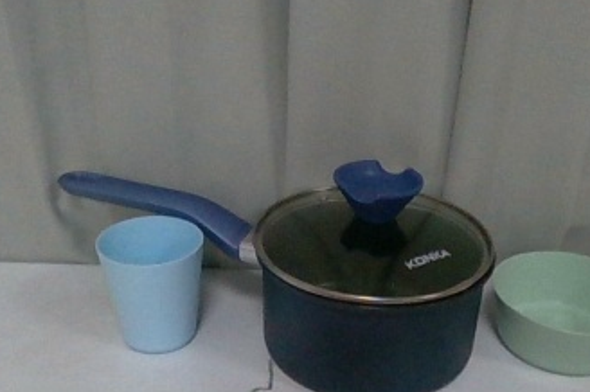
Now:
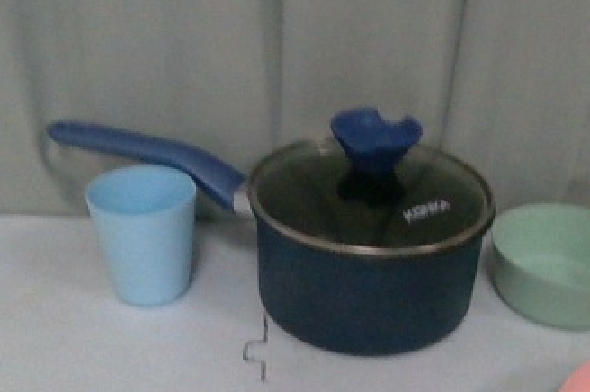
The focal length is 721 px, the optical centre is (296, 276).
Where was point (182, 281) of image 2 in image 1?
[189, 328]
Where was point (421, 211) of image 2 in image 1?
[423, 261]
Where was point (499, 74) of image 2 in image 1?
[497, 126]
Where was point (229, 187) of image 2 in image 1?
[235, 237]
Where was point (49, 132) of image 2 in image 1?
[60, 183]
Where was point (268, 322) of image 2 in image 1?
[274, 369]
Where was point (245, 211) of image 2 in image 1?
[251, 259]
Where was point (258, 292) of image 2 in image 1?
[263, 338]
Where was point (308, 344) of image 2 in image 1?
[312, 390]
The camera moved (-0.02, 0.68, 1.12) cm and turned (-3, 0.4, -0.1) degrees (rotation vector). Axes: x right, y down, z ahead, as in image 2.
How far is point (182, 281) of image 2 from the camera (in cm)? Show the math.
In image 1: (189, 328)
Lens distortion: small
Corrected for the turn = (189, 328) rotated by (3, -0.4, 0.1) degrees = (184, 290)
Parallax in y = 290 - 281 = 9 px, too small to triangulate
Estimated depth ≈ 53.9 cm
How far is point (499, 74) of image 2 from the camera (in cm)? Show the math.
In image 1: (497, 126)
Lens distortion: small
Corrected for the turn = (497, 126) rotated by (3, -0.4, 0.1) degrees = (494, 87)
Parallax in y = 87 - 74 = 13 px
Pixels from centre = 87 - 276 = -189 px
Depth = (focal length × move down - pixels from centre × move ahead) / parallax = (721 × 0.68 - (-189) × 1.12) / 13 = (490.28 - (-211.68)) / 13 = 701.96 / 13 = 54.0 cm
